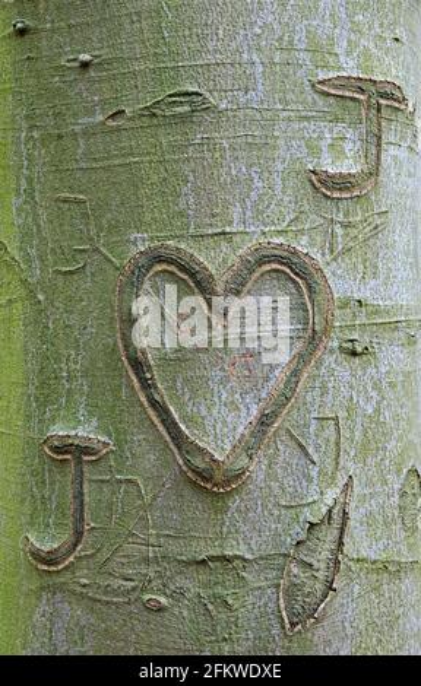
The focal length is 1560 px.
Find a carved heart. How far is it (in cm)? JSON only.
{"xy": [225, 286], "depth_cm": 111.6}
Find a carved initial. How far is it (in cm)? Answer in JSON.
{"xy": [78, 507], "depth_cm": 114.0}
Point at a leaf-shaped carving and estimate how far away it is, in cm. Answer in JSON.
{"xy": [315, 567], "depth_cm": 112.8}
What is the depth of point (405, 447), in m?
1.18
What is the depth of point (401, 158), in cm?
119.4
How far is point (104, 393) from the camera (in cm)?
113.3
